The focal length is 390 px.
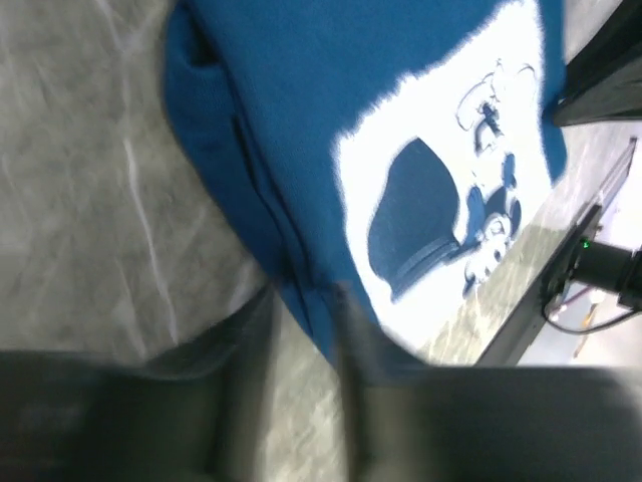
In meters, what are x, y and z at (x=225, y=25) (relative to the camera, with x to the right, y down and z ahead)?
(-0.025, -0.057, 0.102)

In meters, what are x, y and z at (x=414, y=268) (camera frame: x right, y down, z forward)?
(0.046, 0.012, 0.190)

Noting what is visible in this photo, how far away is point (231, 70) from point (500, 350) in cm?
44.2

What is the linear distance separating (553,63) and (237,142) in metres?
0.221

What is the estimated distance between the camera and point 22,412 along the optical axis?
0.031 meters

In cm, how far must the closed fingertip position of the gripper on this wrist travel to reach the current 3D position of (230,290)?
2.8

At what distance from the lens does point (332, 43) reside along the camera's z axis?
0.125 meters

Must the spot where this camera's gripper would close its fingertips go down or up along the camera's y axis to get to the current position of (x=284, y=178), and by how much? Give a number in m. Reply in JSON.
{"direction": "up", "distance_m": 0.037}

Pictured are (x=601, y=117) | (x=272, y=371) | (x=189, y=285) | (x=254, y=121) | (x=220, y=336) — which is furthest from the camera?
(x=601, y=117)

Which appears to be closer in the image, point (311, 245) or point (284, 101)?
point (284, 101)

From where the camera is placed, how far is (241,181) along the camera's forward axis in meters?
0.126

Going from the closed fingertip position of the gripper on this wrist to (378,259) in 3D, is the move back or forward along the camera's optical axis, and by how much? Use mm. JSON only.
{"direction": "forward", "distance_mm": 22}

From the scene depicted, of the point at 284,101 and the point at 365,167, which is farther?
the point at 365,167

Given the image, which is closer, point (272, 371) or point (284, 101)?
point (284, 101)

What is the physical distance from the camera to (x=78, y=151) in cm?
10.2

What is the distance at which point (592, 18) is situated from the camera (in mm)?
340

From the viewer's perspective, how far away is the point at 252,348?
0.097m

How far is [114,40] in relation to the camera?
0.328 ft

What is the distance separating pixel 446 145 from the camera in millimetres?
177

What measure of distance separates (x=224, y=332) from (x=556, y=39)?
25.7 cm

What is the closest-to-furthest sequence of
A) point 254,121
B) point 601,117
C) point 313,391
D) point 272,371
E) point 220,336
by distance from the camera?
point 220,336 → point 254,121 → point 272,371 → point 313,391 → point 601,117

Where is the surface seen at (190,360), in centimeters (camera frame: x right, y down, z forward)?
(-2.5, 2.3, 7.5)

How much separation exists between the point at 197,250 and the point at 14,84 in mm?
66

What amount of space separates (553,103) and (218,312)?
247 millimetres

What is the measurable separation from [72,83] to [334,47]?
0.249 ft

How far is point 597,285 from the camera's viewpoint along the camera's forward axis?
1.702 ft

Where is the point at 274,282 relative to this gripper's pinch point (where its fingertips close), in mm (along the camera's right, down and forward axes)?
(-12, -2, 9)
